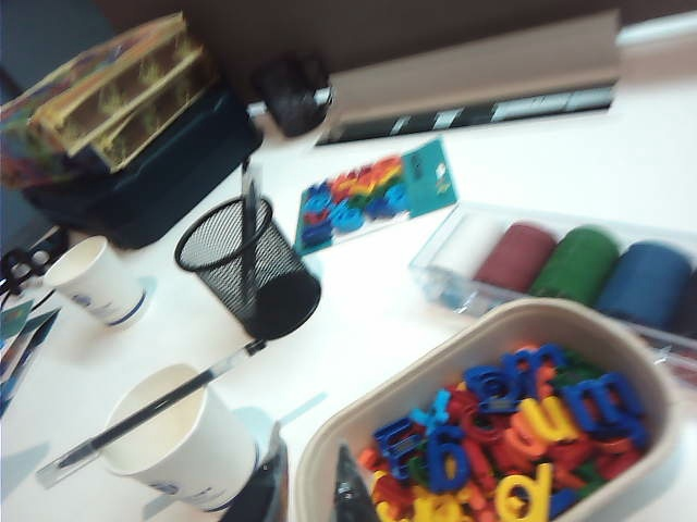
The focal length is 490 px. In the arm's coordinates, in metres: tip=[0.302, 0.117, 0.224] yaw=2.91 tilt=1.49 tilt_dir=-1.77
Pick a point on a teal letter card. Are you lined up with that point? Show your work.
Teal letter card: at (376, 190)
Where the gripper would land if it went straight down: below the picture
Offset right in the picture ≈ -0.042 m
Offset up in the picture ≈ 0.400 m
Picture right, in the arm's axes = (cos(yaw), sin(yaw)) = (cos(2.91), sin(2.91)) = (-0.973, 0.230)
Picture up, in the arm's axes = (-sin(yaw), cos(yaw)) = (-0.230, -0.973)
Move = offset right × picture right + offset up × picture up = -0.042 × (-0.973, 0.230) + 0.400 × (-0.230, -0.973) = (-0.051, -0.399) m
Goal = tip + move = (0.302, 0.117) + (-0.051, -0.399) = (0.251, -0.282) m
Length of the move = √((-0.051)² + (-0.399)²) = 0.402 m
Lined up (within 0.02 m)? 0.402 ≥ 0.02, so no
